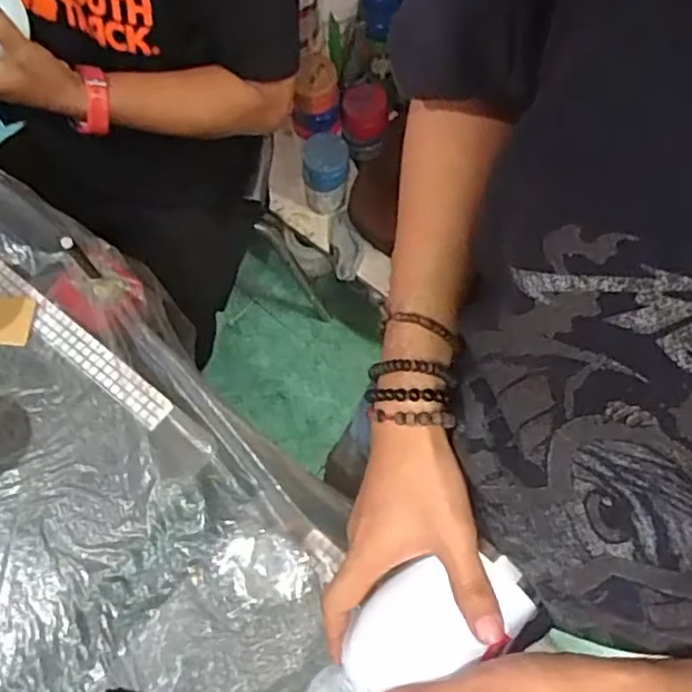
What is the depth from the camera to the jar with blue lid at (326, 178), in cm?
132.2
